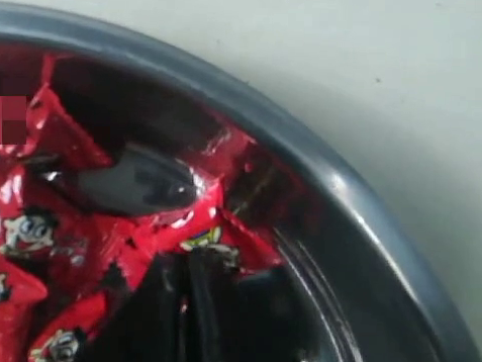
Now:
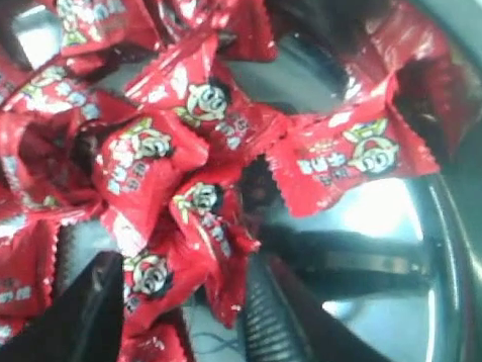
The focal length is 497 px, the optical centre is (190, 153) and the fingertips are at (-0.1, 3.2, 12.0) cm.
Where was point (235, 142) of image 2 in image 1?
[80, 259]
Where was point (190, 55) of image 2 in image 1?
out of view
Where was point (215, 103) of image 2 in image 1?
[39, 232]
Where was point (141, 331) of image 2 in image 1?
out of view
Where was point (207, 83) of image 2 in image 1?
[23, 214]
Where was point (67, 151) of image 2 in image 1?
out of view
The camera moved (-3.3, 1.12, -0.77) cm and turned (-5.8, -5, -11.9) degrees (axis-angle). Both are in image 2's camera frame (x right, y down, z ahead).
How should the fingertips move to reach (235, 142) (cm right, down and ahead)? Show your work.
Same point in image 1: (80, 259)
Lens distortion: small
With the camera's turn undone = (80, 259) rotated by (5.8, 5, 11.9) degrees = (112, 187)
Disparity in x = 112 - 235 = -123 px
Pixels from centre = 112 - 190 = -78 px
Depth = (focal length * move right - pixels from centre * move ahead) / disparity = (497 * (-3.3) - (-78) * (-0.77)) / (-123) = (-1640.1 - 60.06) / (-123) = -1700.16 / (-123) = 13.8 cm
Right of the camera = (x - centre x) * depth / focal length = (235 - 190) * 13.8 / 497 = 1.2 cm
Down from the camera = (y - centre y) * depth / focal length = (142 - 153) * 13.8 / 497 = -0.3 cm
From the fingertips = (right, down, depth) - fingertips = (1.2, -0.3, 13.8) - (-0.1, 3.2, 12.0) = (1.3, -3.5, 1.8) cm
If I closed now, would that point be between the fingertips? no
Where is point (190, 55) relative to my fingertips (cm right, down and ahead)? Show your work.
Same point in image 1: out of view, so can't triangulate
Estimated depth ≈ 12.8 cm
Right of the camera = (x - centre x) * depth / focal length = (190 - 190) * 12.8 / 497 = 0.0 cm
Down from the camera = (y - centre y) * depth / focal length = (55 - 153) * 12.8 / 497 = -2.5 cm
From the fingertips = (right, down, depth) - fingertips = (0.0, -2.5, 12.8) - (-0.1, 3.2, 12.0) = (0.1, -5.7, 0.8) cm
If I closed now, would that point be between the fingertips? no
